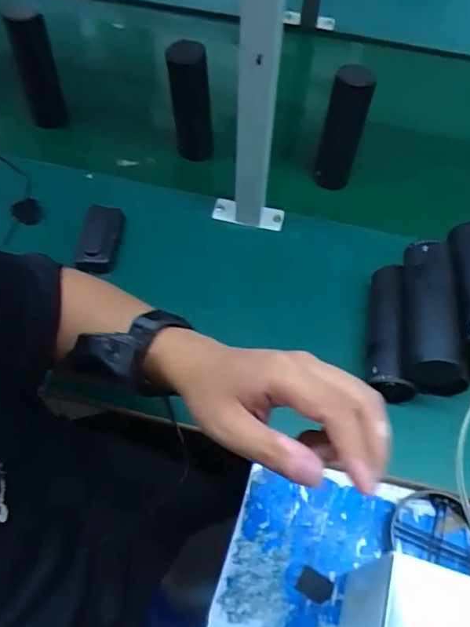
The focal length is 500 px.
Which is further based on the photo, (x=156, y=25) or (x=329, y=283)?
(x=156, y=25)

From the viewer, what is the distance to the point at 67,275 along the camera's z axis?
1.543ft

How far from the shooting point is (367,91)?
2.141 feet

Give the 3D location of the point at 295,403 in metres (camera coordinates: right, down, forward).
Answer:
(0.035, 0.052, 0.282)

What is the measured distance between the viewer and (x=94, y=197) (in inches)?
28.68

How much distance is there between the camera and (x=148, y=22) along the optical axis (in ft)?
3.406

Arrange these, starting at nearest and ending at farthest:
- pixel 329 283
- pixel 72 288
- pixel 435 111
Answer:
pixel 72 288 → pixel 329 283 → pixel 435 111

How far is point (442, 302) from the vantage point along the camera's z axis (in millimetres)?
535

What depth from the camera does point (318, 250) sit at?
2.185 feet

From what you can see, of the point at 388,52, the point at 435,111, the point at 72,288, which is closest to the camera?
the point at 72,288

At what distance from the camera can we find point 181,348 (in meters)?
0.369

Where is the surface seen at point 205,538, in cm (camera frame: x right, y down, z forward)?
(-7.0, 54.1, 117.7)

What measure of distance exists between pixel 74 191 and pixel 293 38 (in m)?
0.630

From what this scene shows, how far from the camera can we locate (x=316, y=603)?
47.5 cm

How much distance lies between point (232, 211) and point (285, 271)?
4.91 inches

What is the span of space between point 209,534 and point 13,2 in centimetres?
128.5

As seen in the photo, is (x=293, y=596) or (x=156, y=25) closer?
(x=293, y=596)

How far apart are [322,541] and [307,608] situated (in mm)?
64

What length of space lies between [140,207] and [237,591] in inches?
19.50

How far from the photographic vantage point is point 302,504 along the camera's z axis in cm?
52.2

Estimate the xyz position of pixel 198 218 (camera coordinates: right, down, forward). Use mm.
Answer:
(-52, -133, 701)

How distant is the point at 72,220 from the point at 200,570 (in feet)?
2.791
